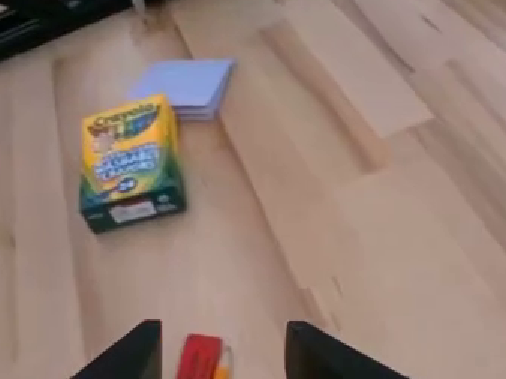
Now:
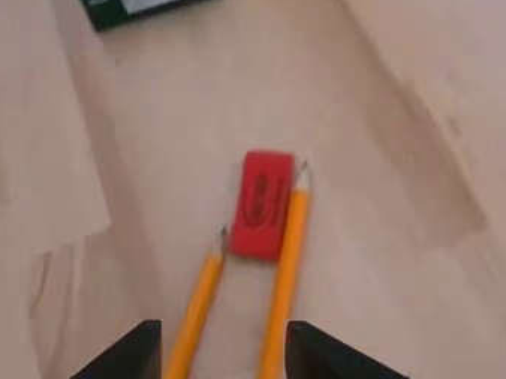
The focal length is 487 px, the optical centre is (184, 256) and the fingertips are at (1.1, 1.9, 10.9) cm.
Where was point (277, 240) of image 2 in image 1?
out of view
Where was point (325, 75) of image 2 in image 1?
[250, 278]
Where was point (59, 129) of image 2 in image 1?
[60, 303]
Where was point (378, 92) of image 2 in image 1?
[285, 293]
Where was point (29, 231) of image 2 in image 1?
out of view
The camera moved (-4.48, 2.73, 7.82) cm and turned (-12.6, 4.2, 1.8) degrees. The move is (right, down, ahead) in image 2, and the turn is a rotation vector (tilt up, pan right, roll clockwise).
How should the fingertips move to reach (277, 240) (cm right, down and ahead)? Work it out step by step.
In image 1: out of view, so can't triangulate
Depth by eye ≈ 18.8 cm
Right of the camera = (x - centre x) · depth / focal length = (277 - 184) · 18.8 / 487 = 3.6 cm
Down from the camera = (y - centre y) · depth / focal length = (240 - 256) · 18.8 / 487 = -0.6 cm
From the fingertips = (right, down, depth) - fingertips = (3.6, -0.6, 18.8) - (1.1, 1.9, 10.9) = (2.5, -2.5, 7.9) cm
Would the fingertips close on that exact spot? no
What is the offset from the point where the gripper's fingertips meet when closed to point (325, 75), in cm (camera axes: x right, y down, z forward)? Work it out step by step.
In image 1: (250, 278)
Lens distortion: small
Without the rotation = (250, 278) rotated by (12.6, -4.2, -1.8) degrees = (213, 169)
Shift in x = 213 - 325 = -112 px
Pixels from centre = 213 - 184 = 29 px
Depth = (focal length · move right - pixels from centre · move ahead) / shift = (487 · (-4.48) - 29 · 7.82) / (-112) = (-2181.76 - 226.78) / (-112) = -2408.54 / (-112) = 21.5 cm
Right of the camera = (x - centre x) · depth / focal length = (325 - 184) · 21.5 / 487 = 6.2 cm
Down from the camera = (y - centre y) · depth / focal length = (75 - 256) · 21.5 / 487 = -8.0 cm
From the fingertips = (right, down, depth) - fingertips = (6.2, -8.0, 21.5) - (1.1, 1.9, 10.9) = (5.1, -9.9, 10.6) cm
Would the fingertips close on that exact spot? no
